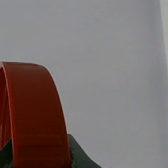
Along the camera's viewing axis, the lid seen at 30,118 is 0.108m out.
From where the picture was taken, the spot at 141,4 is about 0.810m away.
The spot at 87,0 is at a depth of 0.785m.
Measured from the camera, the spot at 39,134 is 0.105m away.
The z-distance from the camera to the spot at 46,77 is 0.133m.
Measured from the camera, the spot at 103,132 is 0.701m away.
